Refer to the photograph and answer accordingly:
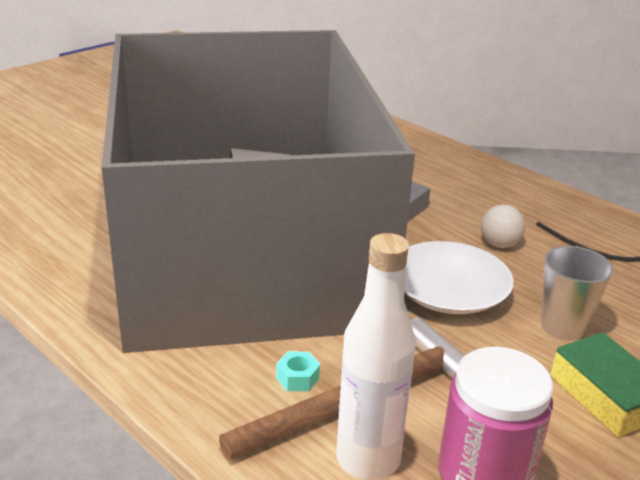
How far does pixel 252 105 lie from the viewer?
45.65 inches

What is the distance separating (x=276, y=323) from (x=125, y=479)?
1.13 meters

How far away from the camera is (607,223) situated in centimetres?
114.0

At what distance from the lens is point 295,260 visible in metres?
0.84

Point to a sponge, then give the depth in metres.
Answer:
(602,380), 0.794 metres

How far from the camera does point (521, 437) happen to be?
65.7cm

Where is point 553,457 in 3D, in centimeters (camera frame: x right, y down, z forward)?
(21.8, 20.4, 75.8)

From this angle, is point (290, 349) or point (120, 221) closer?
point (120, 221)

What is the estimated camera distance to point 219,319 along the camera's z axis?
860 mm

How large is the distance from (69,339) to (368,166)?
0.38 meters

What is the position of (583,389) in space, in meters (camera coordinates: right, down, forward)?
(0.264, 0.150, 0.812)

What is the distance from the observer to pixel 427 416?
2.617 ft

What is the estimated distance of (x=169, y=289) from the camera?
0.83m

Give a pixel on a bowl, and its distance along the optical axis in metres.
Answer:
(455, 277), 1.002 metres

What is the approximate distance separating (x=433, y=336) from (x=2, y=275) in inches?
20.43

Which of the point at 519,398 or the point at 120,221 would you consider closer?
the point at 519,398

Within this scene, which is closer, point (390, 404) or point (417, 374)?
point (390, 404)

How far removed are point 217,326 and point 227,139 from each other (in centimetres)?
39.7

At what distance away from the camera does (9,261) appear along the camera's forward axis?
1.00m
